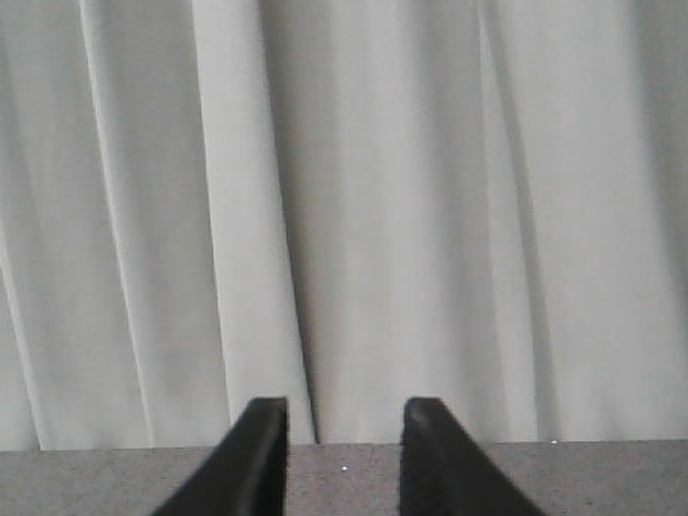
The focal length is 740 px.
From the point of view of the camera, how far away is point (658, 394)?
74.2 centimetres

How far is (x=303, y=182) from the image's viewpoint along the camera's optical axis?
75.5cm

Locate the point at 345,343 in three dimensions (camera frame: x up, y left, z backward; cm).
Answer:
(-9.2, -0.2, -79.0)

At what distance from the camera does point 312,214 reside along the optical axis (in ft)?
2.514

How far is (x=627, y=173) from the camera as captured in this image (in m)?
0.688

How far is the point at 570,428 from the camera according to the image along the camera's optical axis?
2.522 ft

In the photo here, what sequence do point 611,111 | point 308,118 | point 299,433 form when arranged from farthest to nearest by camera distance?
point 299,433 > point 308,118 > point 611,111

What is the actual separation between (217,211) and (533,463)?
400 mm

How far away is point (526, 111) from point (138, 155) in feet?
1.252

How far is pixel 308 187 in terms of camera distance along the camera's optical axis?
75.8 centimetres

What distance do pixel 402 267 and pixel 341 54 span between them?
0.717ft

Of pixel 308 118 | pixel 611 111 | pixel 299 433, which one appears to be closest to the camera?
pixel 611 111

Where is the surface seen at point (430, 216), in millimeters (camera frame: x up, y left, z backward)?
(40, -86, -737)

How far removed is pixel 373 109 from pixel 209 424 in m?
0.389

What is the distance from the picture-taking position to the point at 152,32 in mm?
721

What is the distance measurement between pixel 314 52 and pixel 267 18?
0.053 metres

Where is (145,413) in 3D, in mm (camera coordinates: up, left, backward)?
(-175, 222, -833)

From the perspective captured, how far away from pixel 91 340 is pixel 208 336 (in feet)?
0.442

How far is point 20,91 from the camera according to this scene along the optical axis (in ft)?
2.471

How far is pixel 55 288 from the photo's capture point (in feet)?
2.652

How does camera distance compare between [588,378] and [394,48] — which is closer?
[394,48]

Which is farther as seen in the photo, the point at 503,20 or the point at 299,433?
the point at 299,433

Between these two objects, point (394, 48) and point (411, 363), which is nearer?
point (394, 48)
